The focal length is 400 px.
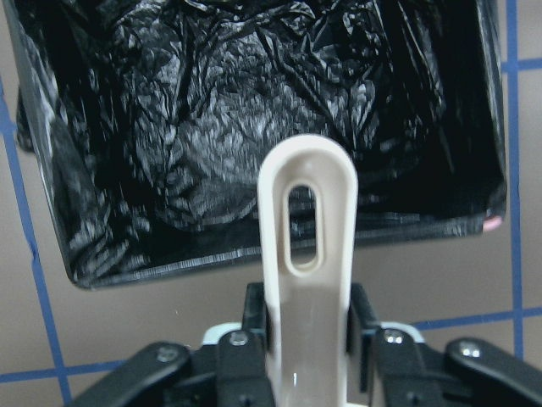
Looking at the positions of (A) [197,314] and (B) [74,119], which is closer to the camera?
(B) [74,119]

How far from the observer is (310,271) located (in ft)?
0.478

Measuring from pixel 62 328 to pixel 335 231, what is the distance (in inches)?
14.69

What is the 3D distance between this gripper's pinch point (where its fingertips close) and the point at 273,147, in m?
0.209

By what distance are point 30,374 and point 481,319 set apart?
46.7 centimetres

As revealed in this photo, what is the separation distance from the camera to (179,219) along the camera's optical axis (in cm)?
34.5

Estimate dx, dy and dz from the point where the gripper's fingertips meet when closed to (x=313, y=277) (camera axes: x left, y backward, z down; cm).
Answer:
(-0.2, 1.3, -1.1)

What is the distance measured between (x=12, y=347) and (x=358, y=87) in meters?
0.424

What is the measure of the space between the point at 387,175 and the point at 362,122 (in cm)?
5.1

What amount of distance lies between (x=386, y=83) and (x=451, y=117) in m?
0.062

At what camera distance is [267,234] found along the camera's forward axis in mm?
130

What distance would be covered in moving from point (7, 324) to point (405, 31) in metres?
0.465

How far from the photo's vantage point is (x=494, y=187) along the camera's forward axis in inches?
11.29

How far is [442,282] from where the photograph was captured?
1.307 ft

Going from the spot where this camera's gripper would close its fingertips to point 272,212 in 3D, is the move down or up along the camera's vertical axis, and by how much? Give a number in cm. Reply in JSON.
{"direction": "up", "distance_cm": 3.6}

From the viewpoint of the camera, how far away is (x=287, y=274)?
148mm

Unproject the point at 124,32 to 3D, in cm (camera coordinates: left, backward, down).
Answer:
(12.8, -33.1, -14.2)

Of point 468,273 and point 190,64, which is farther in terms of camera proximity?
point 468,273

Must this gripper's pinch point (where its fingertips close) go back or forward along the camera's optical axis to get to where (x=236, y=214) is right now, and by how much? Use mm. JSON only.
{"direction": "forward", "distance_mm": 189}

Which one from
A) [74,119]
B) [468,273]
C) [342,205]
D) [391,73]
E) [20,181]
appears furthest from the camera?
[468,273]

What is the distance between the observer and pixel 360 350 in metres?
0.125

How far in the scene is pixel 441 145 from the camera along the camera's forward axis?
0.324 m

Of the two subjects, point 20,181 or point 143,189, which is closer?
point 143,189

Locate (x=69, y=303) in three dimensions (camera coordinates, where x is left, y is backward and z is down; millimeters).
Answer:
(207, -394, 101)

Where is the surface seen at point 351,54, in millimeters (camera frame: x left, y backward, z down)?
(-63, -339, -127)

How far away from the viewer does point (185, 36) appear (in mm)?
335

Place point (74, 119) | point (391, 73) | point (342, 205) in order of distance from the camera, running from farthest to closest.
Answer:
point (391, 73), point (74, 119), point (342, 205)
